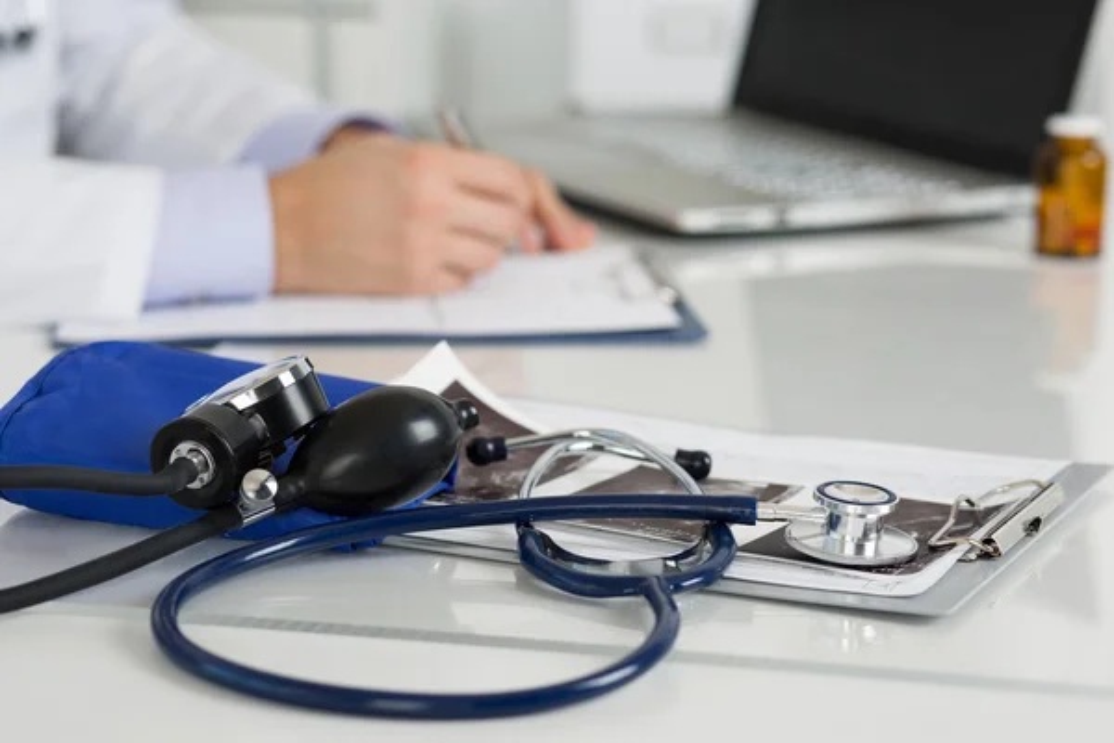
Is it the case that the laptop keyboard is closer to the camera than the clipboard at <921, 604>? Answer yes or no. no
Need depth of the notepad at <457, 318> from the camera. Measure in cm. 112.4
Which one's further back, the spot at <472, 634> or the document on clipboard at <734, 472>? document on clipboard at <734, 472>
